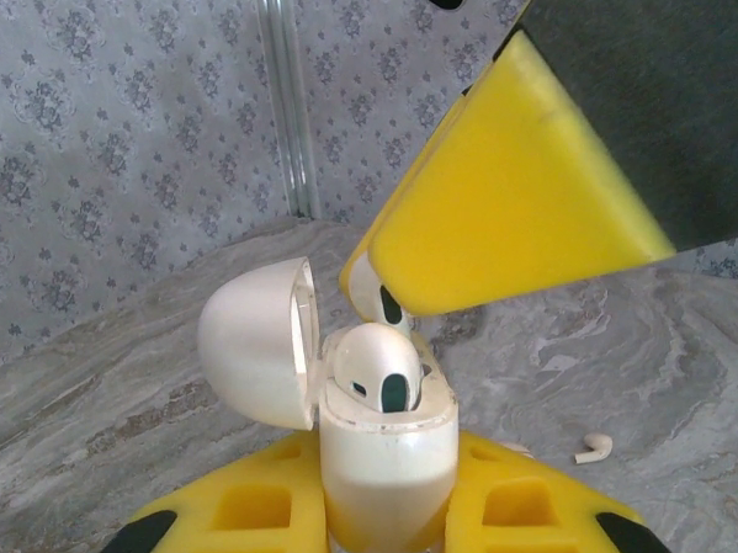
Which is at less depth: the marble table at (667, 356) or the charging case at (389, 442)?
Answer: It's the charging case.
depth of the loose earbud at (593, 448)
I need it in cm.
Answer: 33.5 cm or so.
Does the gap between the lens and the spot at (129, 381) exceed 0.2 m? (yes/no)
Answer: Yes
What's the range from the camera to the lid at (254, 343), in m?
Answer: Close to 0.065 m.
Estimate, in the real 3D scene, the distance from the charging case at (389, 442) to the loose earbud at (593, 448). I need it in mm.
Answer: Roughly 332 mm in a straight line.
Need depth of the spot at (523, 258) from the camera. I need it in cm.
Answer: Somewhere near 6.7 cm.
